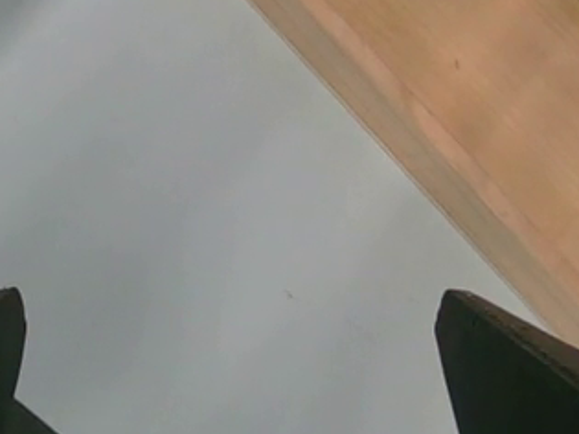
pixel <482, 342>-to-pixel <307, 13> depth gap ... 36.9 centimeters.
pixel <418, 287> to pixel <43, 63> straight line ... 30.5 centimeters.
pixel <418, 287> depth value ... 51.9 centimeters.
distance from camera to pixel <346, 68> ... 50.7 centimeters.
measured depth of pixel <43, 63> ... 49.0 centimeters.
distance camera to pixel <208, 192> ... 49.8 centimeters.
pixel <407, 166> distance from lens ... 53.1 centimeters.
